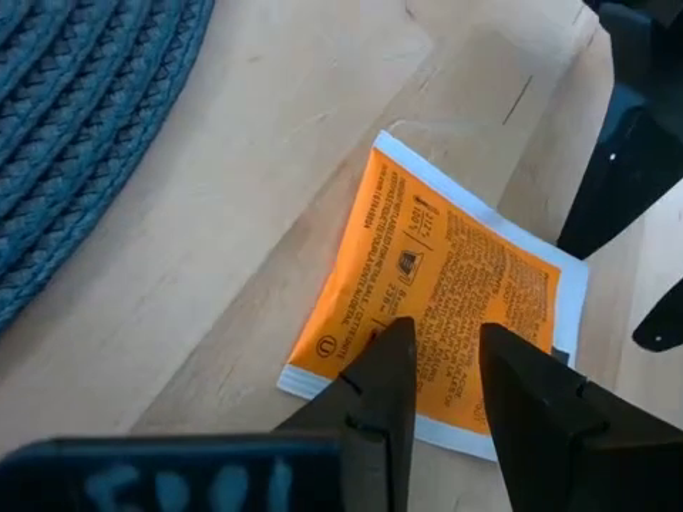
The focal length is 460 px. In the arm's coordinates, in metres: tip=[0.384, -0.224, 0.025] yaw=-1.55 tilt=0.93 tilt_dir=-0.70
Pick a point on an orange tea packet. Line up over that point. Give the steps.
Orange tea packet: pixel (434, 307)
Where the gripper would land: (434, 343)
Error right in the picture ≈ 0.000 m
Error up in the picture ≈ 0.009 m
Picture right, in the arm's axes = (cos(yaw), sin(yaw)) = (cos(-1.55), sin(-1.55)) = (0.021, -1.000)
Picture up, in the arm's axes = (-sin(yaw), cos(yaw)) = (1.000, 0.021)
Move = error right × picture right + error up × picture up = 0.000 × (0.021, -1.000) + 0.009 × (1.000, 0.021) = (0.009, 0.000) m
New position = tip + move = (0.384, -0.224) + (0.009, 0.000) = (0.393, -0.224) m
Distance to move = √(0.009² + 0.000²) = 0.009 m
Lined up to begin with (within 0.02 m)? 0.009 < 0.02, so yes
